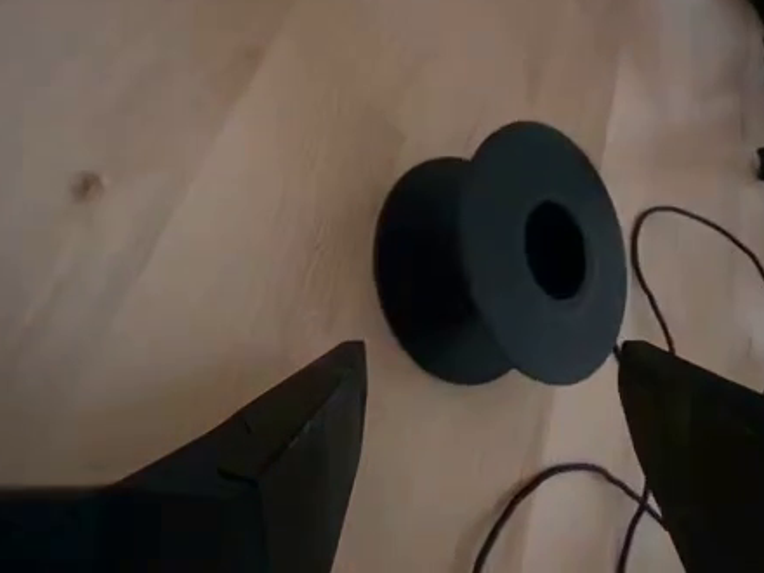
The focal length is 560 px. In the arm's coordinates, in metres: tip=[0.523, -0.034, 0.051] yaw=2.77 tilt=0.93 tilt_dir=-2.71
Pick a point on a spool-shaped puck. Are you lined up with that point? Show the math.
Spool-shaped puck: pixel (504, 252)
Where the gripper would land if it went straight down: (364, 376)
Gap right in the picture ≈ 0.014 m
Gap up in the picture ≈ 0.027 m
Picture right, in the arm's axes = (cos(yaw), sin(yaw)) = (cos(2.77), sin(2.77)) = (-0.932, 0.363)
Picture up, in the arm's axes = (-sin(yaw), cos(yaw)) = (-0.363, -0.932)
Move = gap right * picture right + gap up * picture up = 0.014 * (-0.932, 0.363) + 0.027 * (-0.363, -0.932) = (-0.023, -0.020) m
Target = tip + move = (0.523, -0.034) + (-0.023, -0.020) = (0.500, -0.054) m
Length of the move = sqrt((-0.023)^2 + (-0.020)^2) = 0.030 m
Lined up (within 0.02 m)? 0.030 >= 0.02, so no
